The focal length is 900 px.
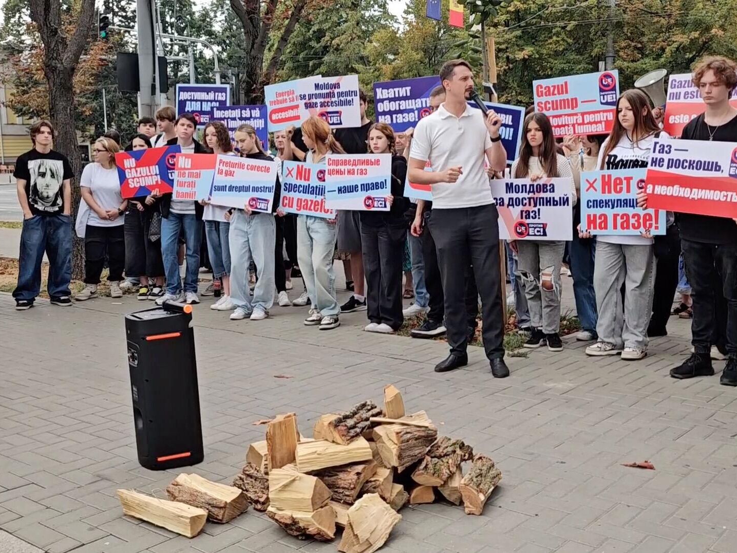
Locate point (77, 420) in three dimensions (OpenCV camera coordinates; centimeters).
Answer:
(-204, 101, 641)

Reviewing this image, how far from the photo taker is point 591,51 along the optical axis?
37330mm

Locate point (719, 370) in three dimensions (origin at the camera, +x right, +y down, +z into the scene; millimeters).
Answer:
(2812, 751, 7041)

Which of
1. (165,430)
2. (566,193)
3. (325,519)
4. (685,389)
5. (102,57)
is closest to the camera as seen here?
(325,519)

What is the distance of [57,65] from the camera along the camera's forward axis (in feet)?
45.0

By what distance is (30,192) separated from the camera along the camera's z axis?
442 inches

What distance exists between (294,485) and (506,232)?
4.41 metres

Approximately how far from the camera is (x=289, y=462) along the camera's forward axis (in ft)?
14.9

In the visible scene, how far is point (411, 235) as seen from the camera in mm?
10082

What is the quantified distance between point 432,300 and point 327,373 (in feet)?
6.30

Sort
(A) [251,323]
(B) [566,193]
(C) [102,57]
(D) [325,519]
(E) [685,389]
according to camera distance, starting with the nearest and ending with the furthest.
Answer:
(D) [325,519] < (E) [685,389] < (B) [566,193] < (A) [251,323] < (C) [102,57]

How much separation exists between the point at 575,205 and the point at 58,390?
15.6 ft

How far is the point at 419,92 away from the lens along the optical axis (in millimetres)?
10093

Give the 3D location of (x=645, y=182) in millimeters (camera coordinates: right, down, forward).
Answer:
(2235, -756, 7117)

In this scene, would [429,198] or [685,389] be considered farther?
[429,198]

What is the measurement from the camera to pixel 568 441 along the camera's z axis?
5415 millimetres

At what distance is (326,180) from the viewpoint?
9486 mm

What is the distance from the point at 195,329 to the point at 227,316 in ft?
2.96

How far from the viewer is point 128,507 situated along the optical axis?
179 inches

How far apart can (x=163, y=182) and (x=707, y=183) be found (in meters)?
6.86

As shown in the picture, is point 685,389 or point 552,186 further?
point 552,186

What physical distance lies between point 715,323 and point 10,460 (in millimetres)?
5361

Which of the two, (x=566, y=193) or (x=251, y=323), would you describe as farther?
(x=251, y=323)
